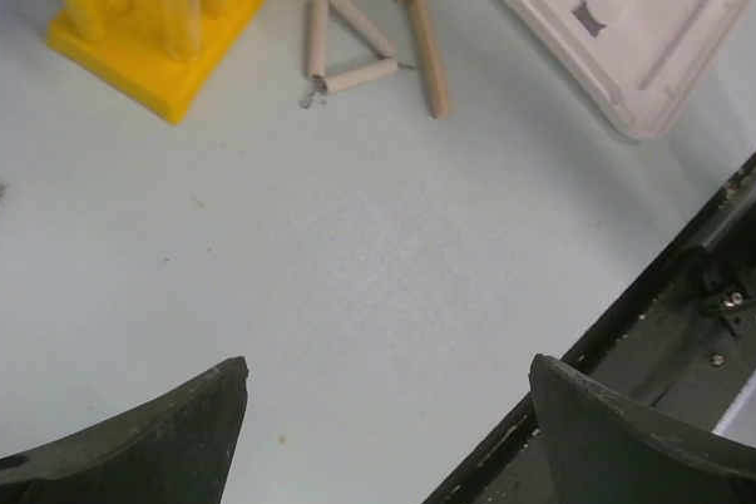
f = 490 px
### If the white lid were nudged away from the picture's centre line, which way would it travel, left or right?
right

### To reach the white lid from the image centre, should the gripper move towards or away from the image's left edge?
away from

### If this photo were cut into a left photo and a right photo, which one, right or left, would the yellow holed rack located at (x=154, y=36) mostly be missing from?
right

